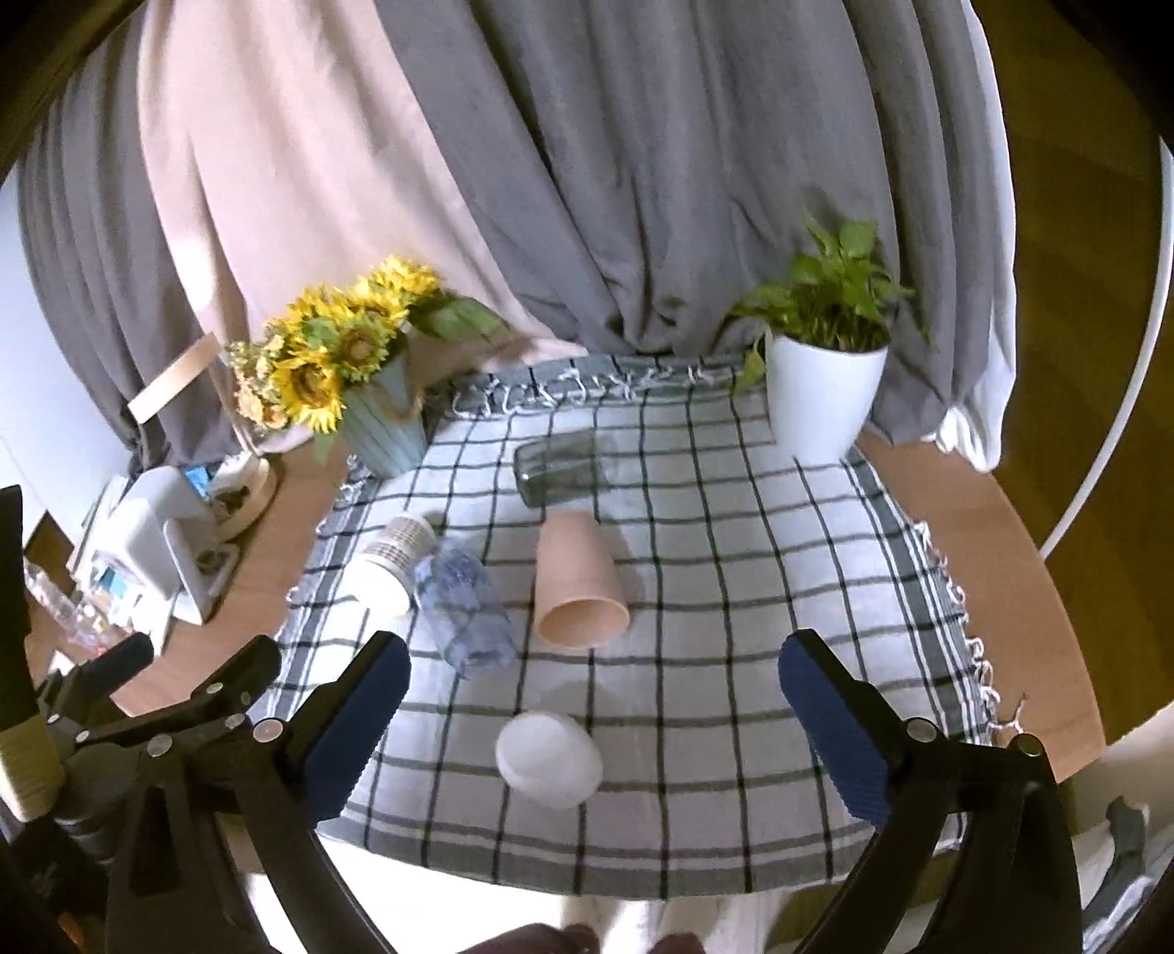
Of the two upright gridlines in a rule-of-thirds overlay, which one, right or left, is more distant from the white potted plant?

left

After rotating the frame by 180°, which direction from the pink cup at x=576, y=583, left or right, would you look to find the white potted plant?

left

Which of the small white cup at x=550, y=756 or the white potted plant could a straight wire from the camera reach using the shorter length?

the small white cup

To have a horizontal scan of the image reach the pink cup at x=576, y=583 before the white paper cup at x=389, y=561, should it begin at the right or left edge?

right

